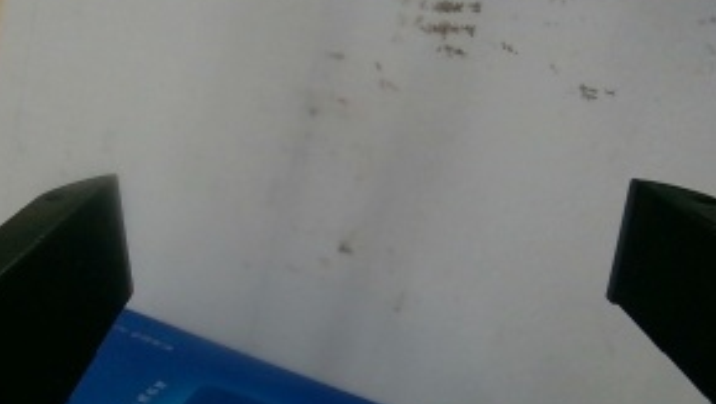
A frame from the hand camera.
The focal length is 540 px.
From the viewpoint of this photo, pixel (585, 3) is 10 inches away.
From where the picture was taken, pixel (53, 43) is about 12 inches away.
Measured from the camera, pixel (469, 278) is 11 inches away.
